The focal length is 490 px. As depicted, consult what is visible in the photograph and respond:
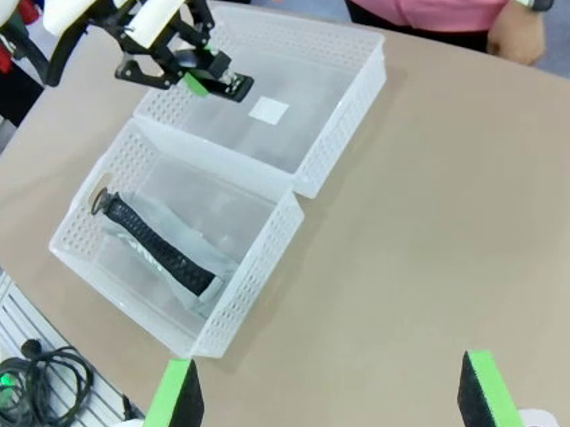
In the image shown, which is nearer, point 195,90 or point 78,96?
point 195,90

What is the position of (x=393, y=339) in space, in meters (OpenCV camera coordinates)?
(0.108, 0.127, 0.474)

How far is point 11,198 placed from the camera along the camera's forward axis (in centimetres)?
81.9

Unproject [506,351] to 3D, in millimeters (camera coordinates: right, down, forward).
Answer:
(212, 133, 425)

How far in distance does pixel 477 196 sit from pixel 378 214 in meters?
0.112

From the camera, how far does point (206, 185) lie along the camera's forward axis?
64.5cm

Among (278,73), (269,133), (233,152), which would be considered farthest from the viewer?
(278,73)

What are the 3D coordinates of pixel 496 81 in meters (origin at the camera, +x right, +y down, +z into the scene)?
(0.260, -0.167, 0.552)

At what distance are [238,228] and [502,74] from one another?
0.382 meters

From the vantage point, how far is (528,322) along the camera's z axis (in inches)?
16.83

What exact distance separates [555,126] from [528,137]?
0.037 meters

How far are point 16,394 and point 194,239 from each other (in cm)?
52.6

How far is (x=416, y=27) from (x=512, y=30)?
178 mm

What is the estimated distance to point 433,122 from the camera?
1.841ft

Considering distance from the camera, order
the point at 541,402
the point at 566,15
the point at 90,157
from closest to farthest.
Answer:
the point at 541,402
the point at 90,157
the point at 566,15

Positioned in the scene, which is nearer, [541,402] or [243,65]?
[541,402]

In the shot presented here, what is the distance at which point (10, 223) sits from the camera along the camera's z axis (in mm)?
790

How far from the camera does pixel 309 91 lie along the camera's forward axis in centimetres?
65.0

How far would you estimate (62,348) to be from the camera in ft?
2.588

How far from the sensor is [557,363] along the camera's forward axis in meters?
0.400

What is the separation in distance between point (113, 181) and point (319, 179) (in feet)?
0.974

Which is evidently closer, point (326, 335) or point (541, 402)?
point (541, 402)

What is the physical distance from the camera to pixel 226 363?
530mm
